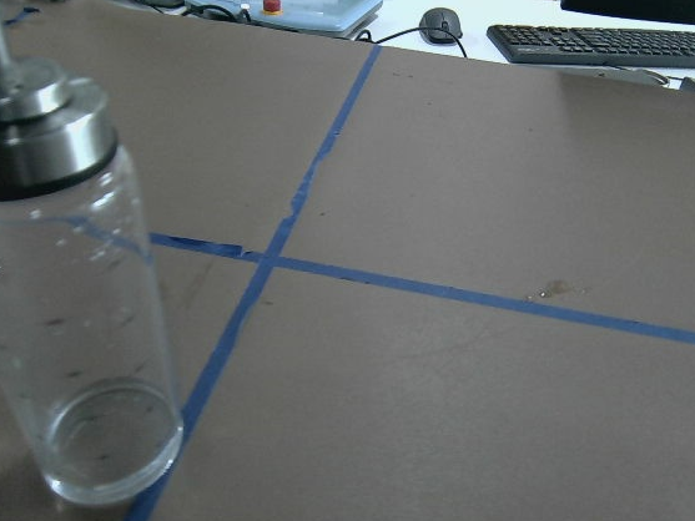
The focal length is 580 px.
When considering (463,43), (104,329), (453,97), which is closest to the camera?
(104,329)

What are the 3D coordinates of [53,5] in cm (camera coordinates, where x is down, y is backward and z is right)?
(-29.9, -68.2, -34.5)

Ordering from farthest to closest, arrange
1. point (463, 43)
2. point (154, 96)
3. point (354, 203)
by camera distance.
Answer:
point (463, 43) → point (154, 96) → point (354, 203)

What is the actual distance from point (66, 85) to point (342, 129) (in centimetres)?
35.9

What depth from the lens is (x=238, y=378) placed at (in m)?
0.298

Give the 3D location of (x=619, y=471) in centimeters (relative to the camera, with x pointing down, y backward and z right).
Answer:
(10.1, -27.2, 13.0)

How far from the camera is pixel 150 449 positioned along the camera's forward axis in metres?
0.240

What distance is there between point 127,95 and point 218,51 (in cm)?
13.3

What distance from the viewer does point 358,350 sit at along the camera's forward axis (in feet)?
1.042

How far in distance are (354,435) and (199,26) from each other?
56.3 cm

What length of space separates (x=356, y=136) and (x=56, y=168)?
36.1 cm

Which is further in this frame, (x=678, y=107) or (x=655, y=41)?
(x=655, y=41)

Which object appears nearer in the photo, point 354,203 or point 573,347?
point 573,347

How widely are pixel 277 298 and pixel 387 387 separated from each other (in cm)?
8.8

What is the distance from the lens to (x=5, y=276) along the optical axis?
0.565 feet

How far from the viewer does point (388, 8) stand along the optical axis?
1096 millimetres

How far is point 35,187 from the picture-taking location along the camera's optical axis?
16.1 centimetres

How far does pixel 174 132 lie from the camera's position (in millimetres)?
486

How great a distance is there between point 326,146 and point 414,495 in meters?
0.308

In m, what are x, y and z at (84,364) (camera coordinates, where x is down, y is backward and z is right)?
(0.036, -0.200, -0.090)

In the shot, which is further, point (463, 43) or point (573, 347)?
point (463, 43)

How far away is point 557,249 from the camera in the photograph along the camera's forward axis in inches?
15.71

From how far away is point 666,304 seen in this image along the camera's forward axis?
1.193 ft
